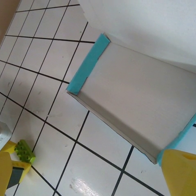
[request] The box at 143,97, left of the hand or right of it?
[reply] Right.
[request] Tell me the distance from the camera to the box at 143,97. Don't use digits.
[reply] Two hundred fifty-three millimetres.
